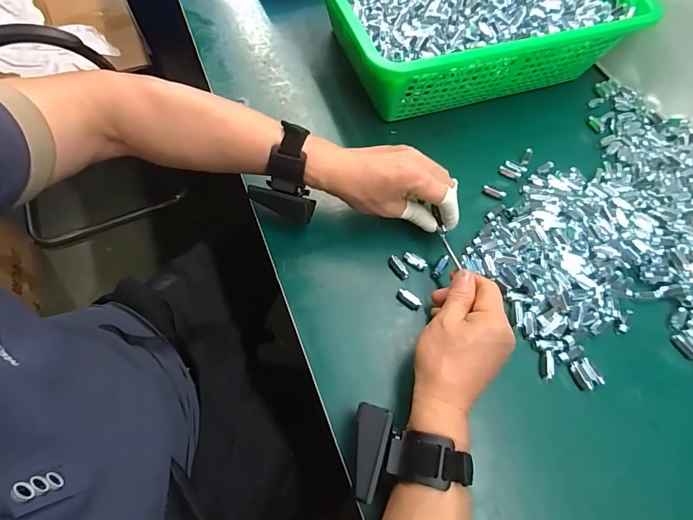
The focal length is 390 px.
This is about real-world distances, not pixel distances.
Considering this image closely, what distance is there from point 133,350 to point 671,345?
0.582m

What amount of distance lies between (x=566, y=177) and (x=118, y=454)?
1.819 ft

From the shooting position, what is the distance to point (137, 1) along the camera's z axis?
5.072 ft

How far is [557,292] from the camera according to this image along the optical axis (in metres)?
0.406

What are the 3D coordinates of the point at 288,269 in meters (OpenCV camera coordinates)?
(-0.063, 0.010, 0.422)

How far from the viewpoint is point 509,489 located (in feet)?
1.097

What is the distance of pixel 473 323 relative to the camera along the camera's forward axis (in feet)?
1.073

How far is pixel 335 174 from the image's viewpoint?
38.2 cm

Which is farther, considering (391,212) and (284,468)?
(284,468)

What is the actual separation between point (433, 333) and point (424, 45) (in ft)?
1.149

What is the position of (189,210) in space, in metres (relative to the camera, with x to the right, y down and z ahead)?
(-0.524, -0.165, 1.294)

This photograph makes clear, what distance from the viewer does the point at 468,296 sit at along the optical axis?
0.353m

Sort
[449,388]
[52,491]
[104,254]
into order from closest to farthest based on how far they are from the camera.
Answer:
[52,491], [449,388], [104,254]

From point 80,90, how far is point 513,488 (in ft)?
1.642

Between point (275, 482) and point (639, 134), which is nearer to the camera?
point (275, 482)

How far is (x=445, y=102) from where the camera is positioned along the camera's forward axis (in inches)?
20.00

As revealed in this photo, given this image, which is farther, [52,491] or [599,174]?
[599,174]

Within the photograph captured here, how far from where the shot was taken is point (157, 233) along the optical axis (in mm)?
1283

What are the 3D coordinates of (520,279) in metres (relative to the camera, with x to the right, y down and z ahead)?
(0.184, 0.021, 0.411)

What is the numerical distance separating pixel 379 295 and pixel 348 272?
43 millimetres

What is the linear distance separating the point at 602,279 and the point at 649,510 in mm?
212

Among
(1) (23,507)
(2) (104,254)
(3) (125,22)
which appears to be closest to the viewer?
(1) (23,507)

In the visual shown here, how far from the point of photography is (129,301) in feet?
1.818
